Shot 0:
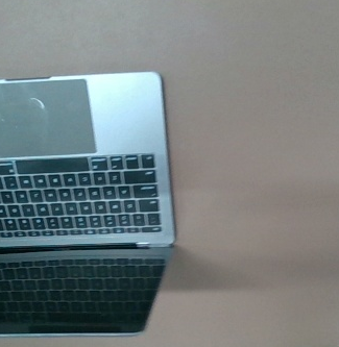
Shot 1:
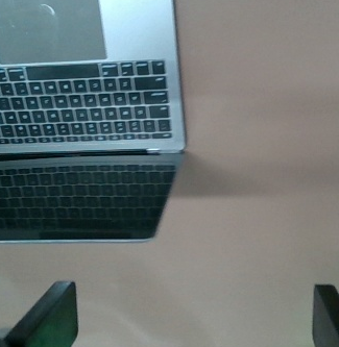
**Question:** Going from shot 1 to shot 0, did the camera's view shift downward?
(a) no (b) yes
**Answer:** a

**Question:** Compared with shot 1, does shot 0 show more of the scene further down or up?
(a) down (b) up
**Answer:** b

